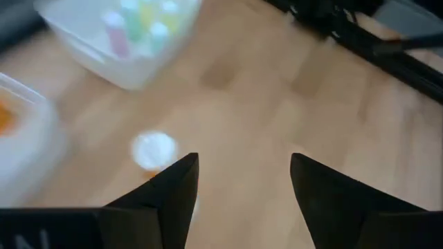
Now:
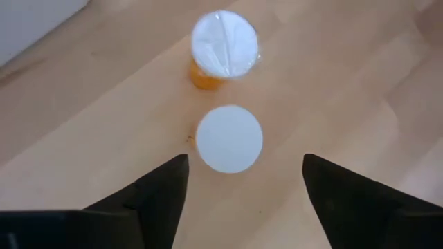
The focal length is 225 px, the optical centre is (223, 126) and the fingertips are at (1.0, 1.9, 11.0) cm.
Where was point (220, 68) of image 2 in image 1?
[155, 165]
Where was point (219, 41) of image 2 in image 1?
[151, 151]
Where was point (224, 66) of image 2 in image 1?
[157, 162]
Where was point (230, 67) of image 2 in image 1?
[161, 162]
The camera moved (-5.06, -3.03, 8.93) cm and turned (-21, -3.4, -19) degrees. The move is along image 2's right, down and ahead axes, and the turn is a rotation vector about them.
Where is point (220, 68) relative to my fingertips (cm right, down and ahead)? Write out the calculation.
Match in image 1: (155, 165)
Lens distortion: small
Without the rotation = (155, 165) rotated by (21, 3.4, 19) degrees = (173, 61)
Disparity in x = 173 − 220 = -47 px
Pixels from centre = 173 − 223 = -50 px
Depth = (focal length × move right − pixels from centre × move ahead) / disparity = (225 × (-5.06) − (-50) × 8.93) / (-47) = (-1138.5 − (-446.5)) / (-47) = -692 / (-47) = 14.7 cm
Right of the camera = (x − centre x) × depth / focal length = (220 − 223) × 14.7 / 225 = -0.2 cm
Down from the camera = (y − centre y) × depth / focal length = (68 − 126) × 14.7 / 225 = -3.8 cm
From the fingertips = (right, down, depth) − fingertips = (-0.2, -3.8, 14.7) − (1.0, 1.9, 11.0) = (-1.2, -5.7, 3.7) cm
Would the fingertips close on that exact spot? no
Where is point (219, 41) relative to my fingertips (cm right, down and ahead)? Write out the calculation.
Match in image 1: (151, 151)
Lens distortion: small
Without the rotation = (151, 151) rotated by (21, 3.4, 19) degrees = (172, 45)
Disparity in x = 172 − 219 = -47 px
Pixels from centre = 172 − 223 = -51 px
Depth = (focal length × move right − pixels from centre × move ahead) / disparity = (225 × (-5.06) − (-51) × 8.93) / (-47) = (-1138.5 − (-455.43)) / (-47) = -683.07 / (-47) = 14.5 cm
Right of the camera = (x − centre x) × depth / focal length = (219 − 223) × 14.5 / 225 = -0.3 cm
Down from the camera = (y − centre y) × depth / focal length = (41 − 126) × 14.5 / 225 = -5.5 cm
From the fingertips = (right, down, depth) − fingertips = (-0.3, -5.5, 14.5) − (1.0, 1.9, 11.0) = (-1.3, -7.4, 3.5) cm
Would the fingertips close on that exact spot? no
